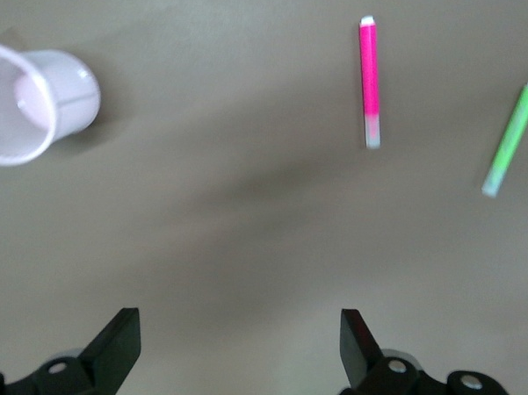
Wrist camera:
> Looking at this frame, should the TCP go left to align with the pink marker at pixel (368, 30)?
No
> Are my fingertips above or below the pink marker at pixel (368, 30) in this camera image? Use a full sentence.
In the camera image, the fingertips are below the pink marker at pixel (368, 30).
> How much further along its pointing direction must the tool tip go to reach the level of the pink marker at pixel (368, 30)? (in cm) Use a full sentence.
The approach depth from the fingertips to the pink marker at pixel (368, 30) is about 18.1 centimetres.
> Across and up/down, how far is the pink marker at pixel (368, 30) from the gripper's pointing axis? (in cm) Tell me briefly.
You'd move 11.2 centimetres to the right and 20.0 centimetres up.
